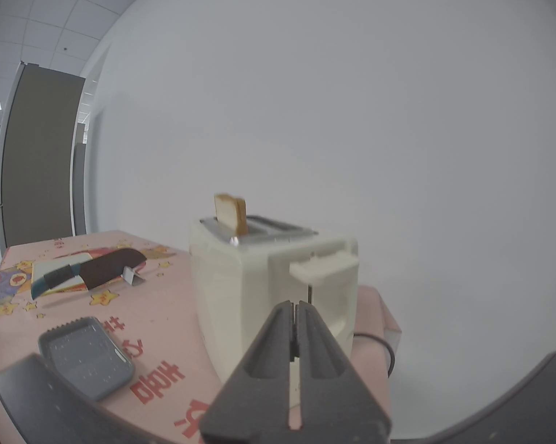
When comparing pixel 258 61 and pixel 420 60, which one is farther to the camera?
pixel 258 61

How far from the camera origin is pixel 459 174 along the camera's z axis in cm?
26.5

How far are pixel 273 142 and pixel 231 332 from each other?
1.321 feet

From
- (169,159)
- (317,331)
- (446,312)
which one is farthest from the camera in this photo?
(169,159)

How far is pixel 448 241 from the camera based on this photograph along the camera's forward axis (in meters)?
0.290

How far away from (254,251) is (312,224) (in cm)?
30.9

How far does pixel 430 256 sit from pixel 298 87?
0.479 m

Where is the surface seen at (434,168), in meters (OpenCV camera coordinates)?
(0.307, -0.103, 0.287)

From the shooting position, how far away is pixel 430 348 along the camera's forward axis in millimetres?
312

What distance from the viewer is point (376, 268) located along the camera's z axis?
1.173 ft

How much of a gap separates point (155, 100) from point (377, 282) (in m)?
0.972

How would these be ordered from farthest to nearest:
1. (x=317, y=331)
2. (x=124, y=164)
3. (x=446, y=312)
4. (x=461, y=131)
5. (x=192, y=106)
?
(x=124, y=164), (x=192, y=106), (x=446, y=312), (x=461, y=131), (x=317, y=331)

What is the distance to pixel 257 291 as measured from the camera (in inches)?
4.18

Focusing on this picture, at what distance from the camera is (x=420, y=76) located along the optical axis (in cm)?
26.0

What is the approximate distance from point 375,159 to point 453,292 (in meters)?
0.335

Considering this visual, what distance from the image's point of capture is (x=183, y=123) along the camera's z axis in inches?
21.29

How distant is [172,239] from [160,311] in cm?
39.0

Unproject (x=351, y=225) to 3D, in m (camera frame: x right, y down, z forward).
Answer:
(0.152, 0.009, 0.374)

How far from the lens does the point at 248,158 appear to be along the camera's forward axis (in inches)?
17.94

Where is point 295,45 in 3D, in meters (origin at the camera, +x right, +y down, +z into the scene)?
(0.035, -0.450, 0.359)

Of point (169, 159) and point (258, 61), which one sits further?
point (169, 159)

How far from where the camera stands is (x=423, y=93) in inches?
10.52

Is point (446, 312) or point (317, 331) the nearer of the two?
point (317, 331)
